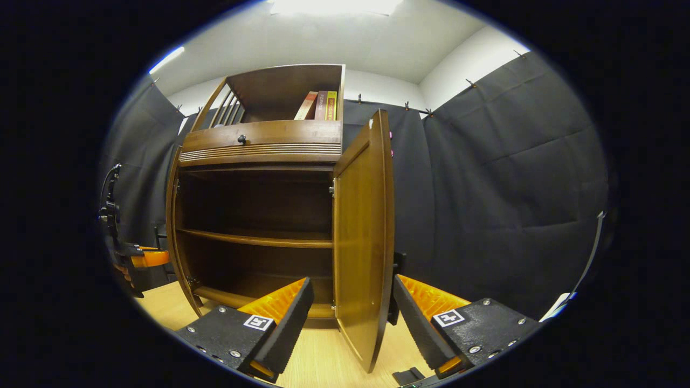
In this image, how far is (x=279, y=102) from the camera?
851 millimetres

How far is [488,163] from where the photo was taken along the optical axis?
2.171 feet

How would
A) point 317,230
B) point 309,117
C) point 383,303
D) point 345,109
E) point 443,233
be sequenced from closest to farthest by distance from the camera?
1. point 383,303
2. point 309,117
3. point 317,230
4. point 443,233
5. point 345,109

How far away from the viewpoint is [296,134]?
1.519ft

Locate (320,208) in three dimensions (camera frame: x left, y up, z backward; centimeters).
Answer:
(12.3, -5.9, -81.0)

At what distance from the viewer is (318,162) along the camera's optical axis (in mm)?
457

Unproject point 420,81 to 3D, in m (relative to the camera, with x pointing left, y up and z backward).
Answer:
(-1.150, 2.043, -1.918)

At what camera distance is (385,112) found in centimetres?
18.6

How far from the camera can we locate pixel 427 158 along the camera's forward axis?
1124 millimetres

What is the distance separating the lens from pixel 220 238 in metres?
0.389

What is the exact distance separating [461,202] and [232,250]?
1.343 meters

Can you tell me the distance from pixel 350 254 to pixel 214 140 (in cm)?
56.2

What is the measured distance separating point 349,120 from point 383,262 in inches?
46.87

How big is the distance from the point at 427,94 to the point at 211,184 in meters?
2.651

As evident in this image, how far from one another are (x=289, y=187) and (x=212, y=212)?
1.389 ft

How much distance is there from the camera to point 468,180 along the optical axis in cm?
81.3

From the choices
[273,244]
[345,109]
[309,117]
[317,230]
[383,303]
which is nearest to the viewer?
[383,303]

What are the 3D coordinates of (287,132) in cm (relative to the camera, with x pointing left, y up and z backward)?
(17.6, 22.2, -46.1)

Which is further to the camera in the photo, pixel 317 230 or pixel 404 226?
pixel 404 226

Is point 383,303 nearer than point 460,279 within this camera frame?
Yes

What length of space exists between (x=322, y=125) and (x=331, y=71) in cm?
46.7

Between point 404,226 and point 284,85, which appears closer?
point 284,85

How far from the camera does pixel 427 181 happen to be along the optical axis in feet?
3.592
